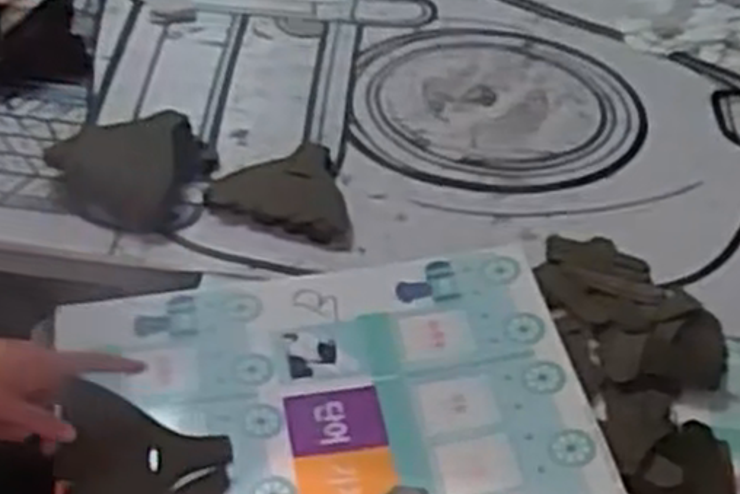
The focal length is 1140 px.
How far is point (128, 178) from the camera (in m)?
1.241
